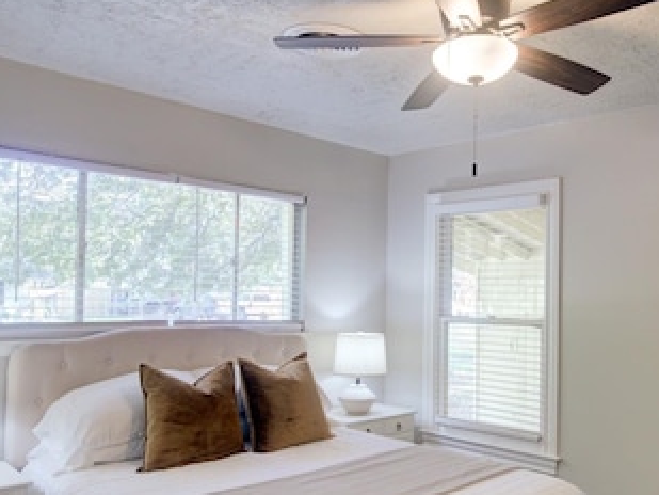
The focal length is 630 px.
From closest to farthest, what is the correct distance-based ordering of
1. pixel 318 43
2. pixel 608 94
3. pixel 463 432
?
1. pixel 318 43
2. pixel 608 94
3. pixel 463 432

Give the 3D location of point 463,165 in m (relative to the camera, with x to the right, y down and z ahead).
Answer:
(0.95, -0.56, 4.30)

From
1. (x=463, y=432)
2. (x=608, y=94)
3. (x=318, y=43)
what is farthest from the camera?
(x=463, y=432)

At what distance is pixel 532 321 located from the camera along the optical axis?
12.5ft

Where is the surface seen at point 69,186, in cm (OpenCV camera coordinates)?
(-129, -30, 344)

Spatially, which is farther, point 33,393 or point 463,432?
point 463,432

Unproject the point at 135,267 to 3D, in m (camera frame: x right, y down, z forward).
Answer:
(-1.04, 0.12, 3.63)

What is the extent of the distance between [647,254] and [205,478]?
252cm

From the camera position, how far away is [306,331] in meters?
4.33

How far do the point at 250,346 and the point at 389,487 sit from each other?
64.6 inches

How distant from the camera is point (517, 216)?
13.0 ft

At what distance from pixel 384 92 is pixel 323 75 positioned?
38 cm

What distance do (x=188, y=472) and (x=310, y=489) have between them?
580 mm

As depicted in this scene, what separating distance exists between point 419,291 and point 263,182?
135cm

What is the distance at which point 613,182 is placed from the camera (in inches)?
136

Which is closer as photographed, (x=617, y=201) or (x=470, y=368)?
(x=617, y=201)

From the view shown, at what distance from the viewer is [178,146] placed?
12.5ft

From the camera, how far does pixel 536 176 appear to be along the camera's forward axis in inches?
151

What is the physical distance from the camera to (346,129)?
13.7 feet

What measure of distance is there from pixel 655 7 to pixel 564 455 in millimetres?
2516

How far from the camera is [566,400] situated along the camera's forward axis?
3.56 m

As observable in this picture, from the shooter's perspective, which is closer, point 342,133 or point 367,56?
point 367,56

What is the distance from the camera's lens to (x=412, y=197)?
15.3 feet
